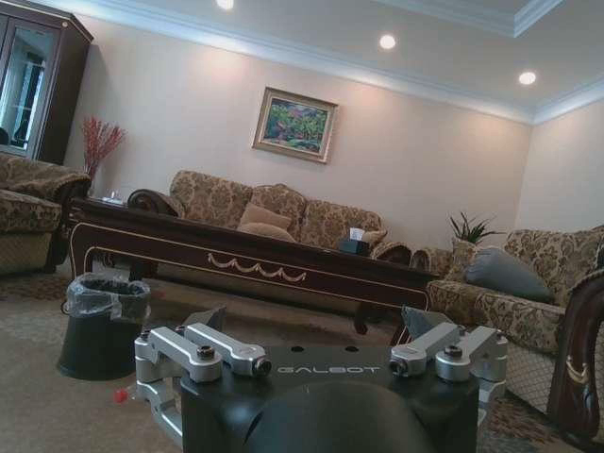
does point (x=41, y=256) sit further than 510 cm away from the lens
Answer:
Nope
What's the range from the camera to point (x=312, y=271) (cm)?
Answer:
Roughly 173.8 cm
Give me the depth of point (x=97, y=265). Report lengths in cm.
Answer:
Roughly 276.9 cm
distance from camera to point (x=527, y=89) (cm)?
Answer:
Roughly 382.6 cm
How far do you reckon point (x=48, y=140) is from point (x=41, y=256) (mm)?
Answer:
Roughly 1739 mm
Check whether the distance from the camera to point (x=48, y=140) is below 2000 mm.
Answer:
Nope
